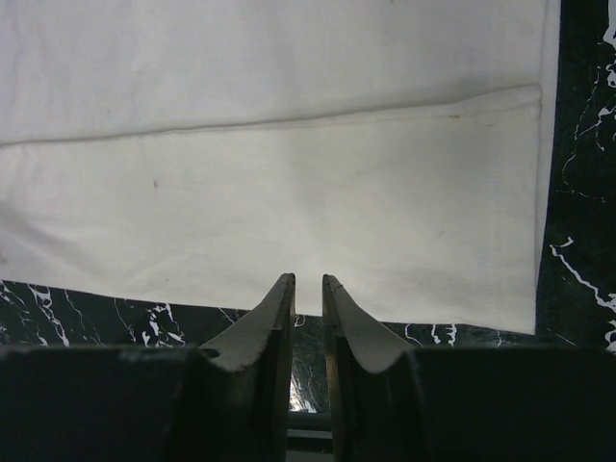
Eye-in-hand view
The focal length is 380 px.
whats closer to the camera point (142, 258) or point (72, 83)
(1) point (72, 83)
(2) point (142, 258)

1

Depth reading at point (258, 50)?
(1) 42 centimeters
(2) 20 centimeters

2

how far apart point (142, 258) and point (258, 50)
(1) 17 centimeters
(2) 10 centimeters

1

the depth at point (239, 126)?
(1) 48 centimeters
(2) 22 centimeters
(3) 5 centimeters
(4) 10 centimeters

2

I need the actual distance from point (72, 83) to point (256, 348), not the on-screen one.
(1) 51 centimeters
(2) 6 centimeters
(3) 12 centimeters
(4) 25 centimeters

4

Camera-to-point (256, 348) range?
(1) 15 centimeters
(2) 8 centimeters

2

